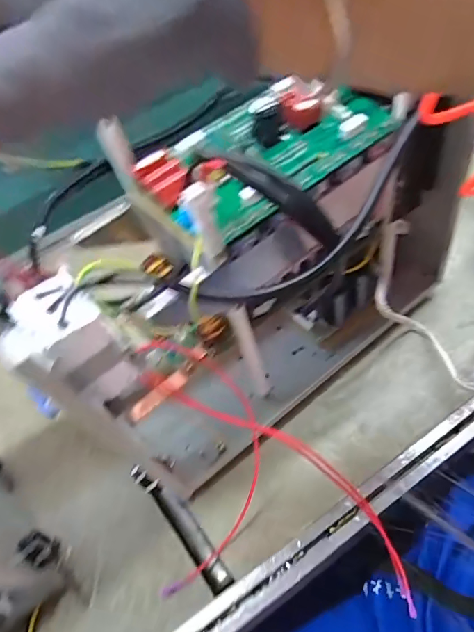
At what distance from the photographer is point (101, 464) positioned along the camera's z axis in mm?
573

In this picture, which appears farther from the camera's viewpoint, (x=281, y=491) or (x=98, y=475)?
(x=98, y=475)

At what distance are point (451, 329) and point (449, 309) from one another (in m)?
0.03

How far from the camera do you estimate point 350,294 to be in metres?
0.58

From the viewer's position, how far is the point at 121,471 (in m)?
0.56

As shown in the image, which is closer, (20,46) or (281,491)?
(20,46)

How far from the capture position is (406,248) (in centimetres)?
58.2

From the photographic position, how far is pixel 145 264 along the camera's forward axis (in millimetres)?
498

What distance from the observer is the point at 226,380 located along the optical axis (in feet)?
1.48

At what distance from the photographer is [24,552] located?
0.45 meters

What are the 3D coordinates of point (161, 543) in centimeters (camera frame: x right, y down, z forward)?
(-8.7, 26.2, 48.8)

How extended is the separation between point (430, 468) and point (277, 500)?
7.27 inches

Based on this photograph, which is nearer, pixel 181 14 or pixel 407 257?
pixel 181 14

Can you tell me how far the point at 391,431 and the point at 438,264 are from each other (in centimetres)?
24.2

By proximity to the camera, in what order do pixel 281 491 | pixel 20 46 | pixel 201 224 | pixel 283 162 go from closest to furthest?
pixel 20 46 → pixel 201 224 → pixel 283 162 → pixel 281 491

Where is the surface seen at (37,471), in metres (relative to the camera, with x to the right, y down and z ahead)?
(-0.245, 0.202, 0.580)

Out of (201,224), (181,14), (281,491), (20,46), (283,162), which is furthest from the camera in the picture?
(281,491)

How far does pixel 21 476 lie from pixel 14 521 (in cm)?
7.2

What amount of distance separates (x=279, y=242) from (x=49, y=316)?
0.25 m

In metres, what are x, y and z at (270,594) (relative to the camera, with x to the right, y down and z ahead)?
(0.032, 0.298, 0.426)

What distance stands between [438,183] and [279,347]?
27.1cm

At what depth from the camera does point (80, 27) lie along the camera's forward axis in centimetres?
18.5

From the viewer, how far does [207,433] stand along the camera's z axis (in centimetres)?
54.3
